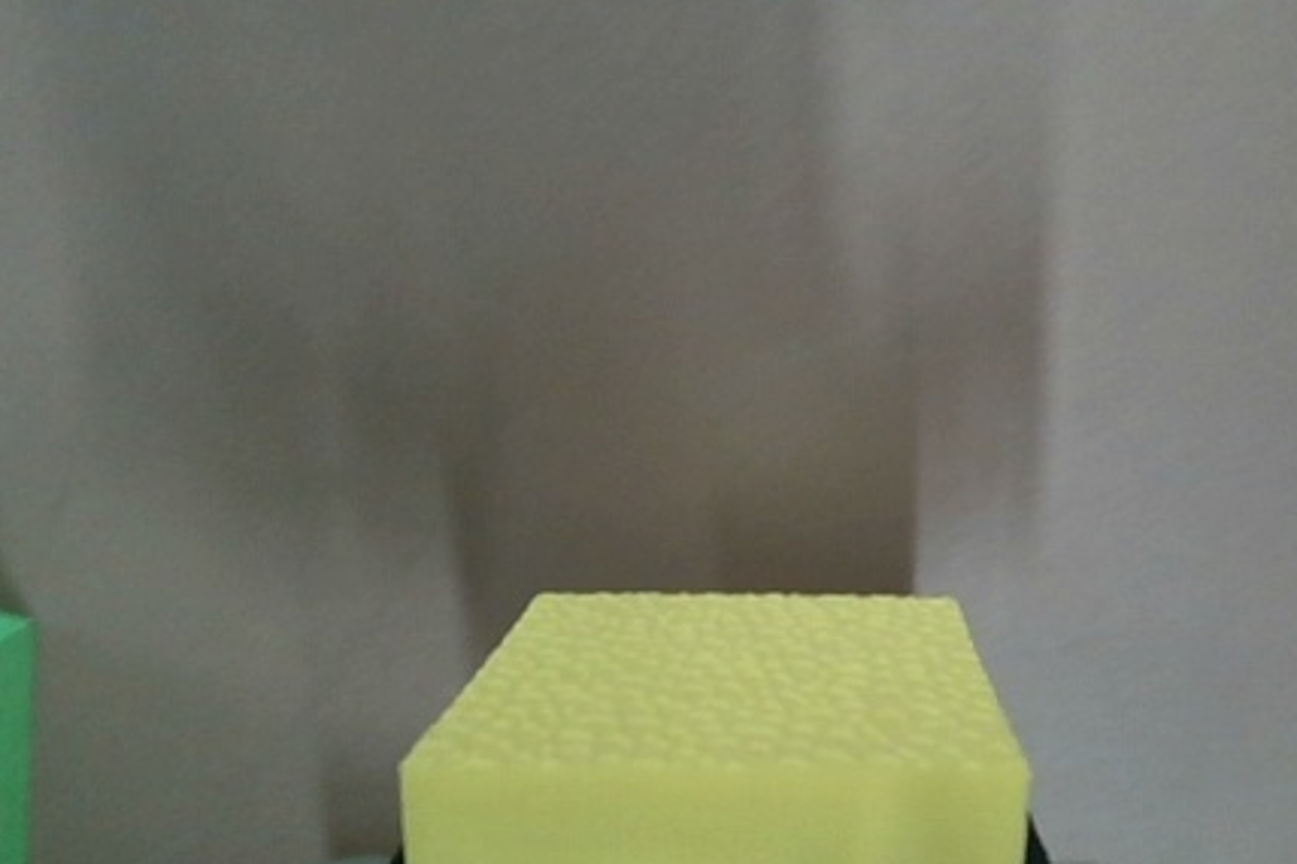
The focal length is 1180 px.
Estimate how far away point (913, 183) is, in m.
0.177
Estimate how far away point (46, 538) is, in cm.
18.3
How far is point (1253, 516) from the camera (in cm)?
19.1
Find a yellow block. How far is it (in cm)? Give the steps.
Pixel: (719, 826)
Opposite edges: (407, 857), (1022, 857)
Size in the image = 1022 - 407 = 615 px
Physical size ≈ 6.0 cm
Depth = focal length · physical size / size in the image = 1180 · 6.0 / 615 = 11.5 cm
